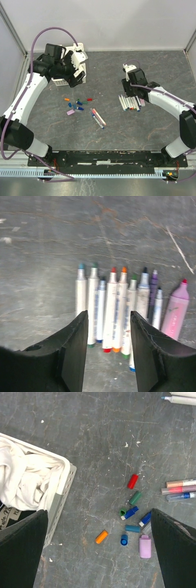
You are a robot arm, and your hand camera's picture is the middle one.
From the tips of the fingers, how far forward along the approach axis is the thick pink marker at 176,312 (inches)? Just the number. -> 1.6
Sideways adjustment for the thick pink marker at 176,312 (inches)? -> right 3.3
